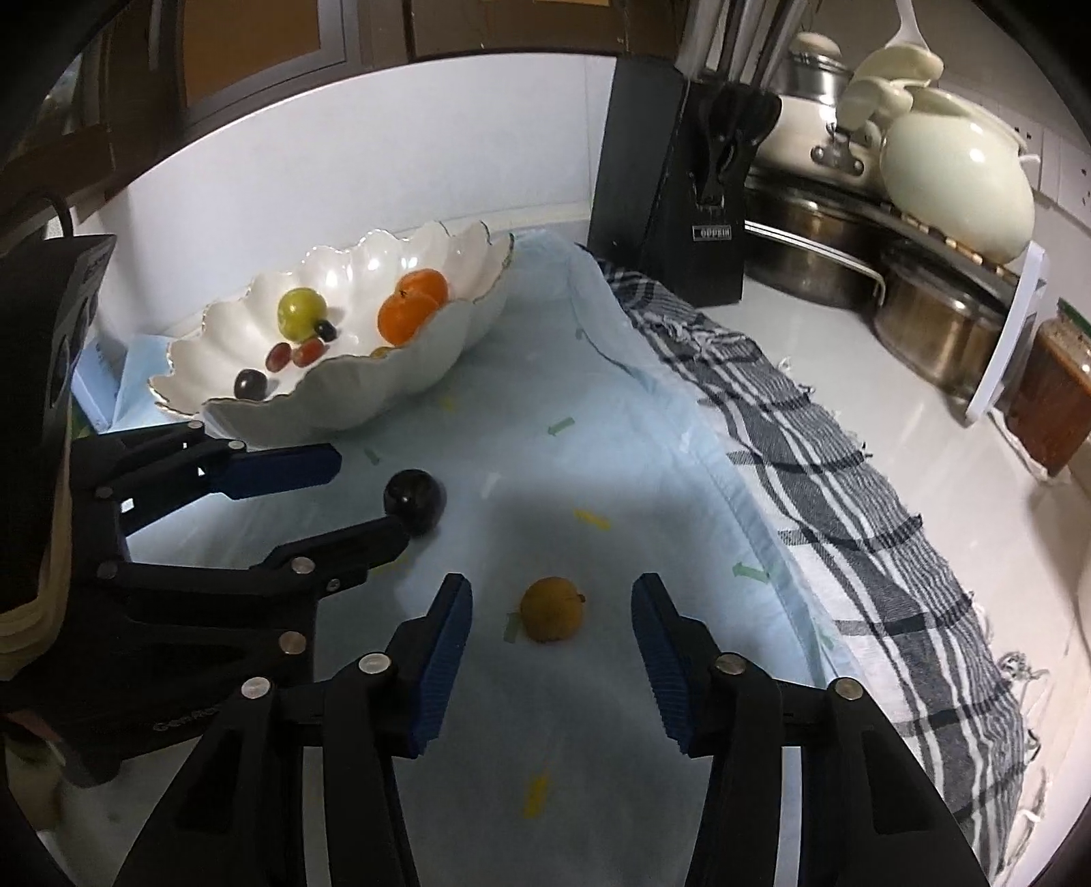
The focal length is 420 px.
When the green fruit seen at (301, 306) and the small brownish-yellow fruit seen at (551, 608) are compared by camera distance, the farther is the green fruit.
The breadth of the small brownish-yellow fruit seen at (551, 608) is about 2.2 cm.
